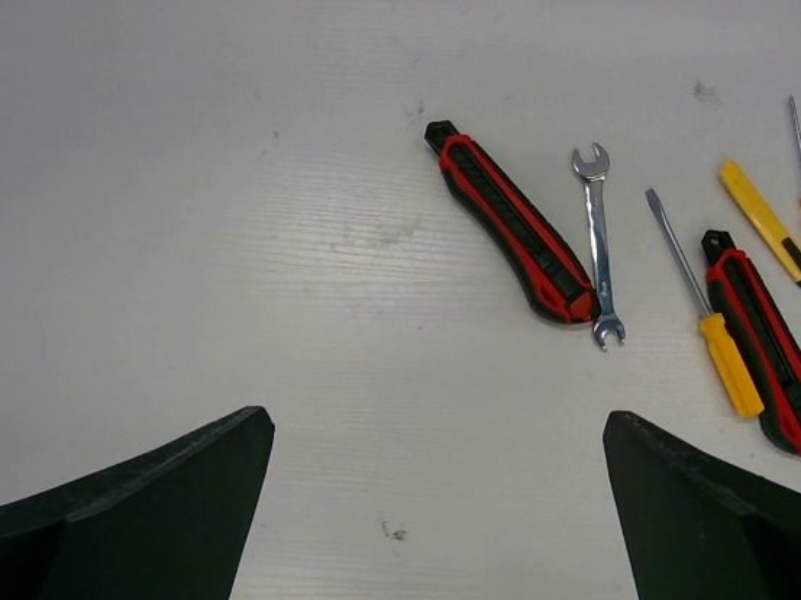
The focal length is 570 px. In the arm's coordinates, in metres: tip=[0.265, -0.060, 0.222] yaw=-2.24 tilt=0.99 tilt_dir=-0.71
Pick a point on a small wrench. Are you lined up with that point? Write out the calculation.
Small wrench: pixel (597, 247)
Spot straight below the gripper: (426, 418)
Gap right in the image ≈ 0.110 m
Gap up in the image ≈ 0.111 m
Image right, in the arm's axes = (cos(yaw), sin(yaw)) = (cos(-2.24), sin(-2.24)) = (-0.620, -0.784)
Image up, in the arm's axes = (-sin(yaw), cos(yaw)) = (0.784, -0.620)
Move = gap right * image right + gap up * image up = 0.110 * (-0.620, -0.784) + 0.111 * (0.784, -0.620) = (0.019, -0.155) m
New position = tip + move = (0.265, -0.060) + (0.019, -0.155) = (0.284, -0.215) m
Length of the move = sqrt(0.019^2 + (-0.155)^2) = 0.156 m
Lined up (within 0.02 m)? 0.156 >= 0.02, so no
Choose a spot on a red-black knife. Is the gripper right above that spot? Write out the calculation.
Red-black knife: pixel (510, 223)
Spot straight below the gripper: (426, 418)
Gap right in the image ≈ 0.050 m
Gap up in the image ≈ 0.119 m
Image right, in the arm's axes = (cos(yaw), sin(yaw)) = (cos(-2.24), sin(-2.24)) = (-0.620, -0.784)
Image up, in the arm's axes = (-sin(yaw), cos(yaw)) = (0.784, -0.620)
Move = gap right * image right + gap up * image up = 0.050 * (-0.620, -0.784) + 0.119 * (0.784, -0.620) = (0.062, -0.113) m
New position = tip + move = (0.265, -0.060) + (0.062, -0.113) = (0.327, -0.173) m
Length of the move = sqrt(0.062^2 + (-0.113)^2) = 0.129 m
Lined up (within 0.02 m)? 0.129 >= 0.02, so no
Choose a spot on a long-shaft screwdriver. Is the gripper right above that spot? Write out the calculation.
Long-shaft screwdriver: pixel (703, 326)
Spot straight below the gripper: (426, 418)
Gap right in the image ≈ 0.175 m
Gap up in the image ≈ 0.059 m
Image right, in the arm's axes = (cos(yaw), sin(yaw)) = (cos(-2.24), sin(-2.24)) = (-0.620, -0.784)
Image up, in the arm's axes = (-sin(yaw), cos(yaw)) = (0.784, -0.620)
Move = gap right * image right + gap up * image up = 0.175 * (-0.620, -0.784) + 0.059 * (0.784, -0.620) = (-0.062, -0.174) m
New position = tip + move = (0.265, -0.060) + (-0.062, -0.174) = (0.203, -0.234) m
Length of the move = sqrt((-0.062)^2 + (-0.174)^2) = 0.185 m
Lined up (within 0.02 m)? 0.185 >= 0.02, so no
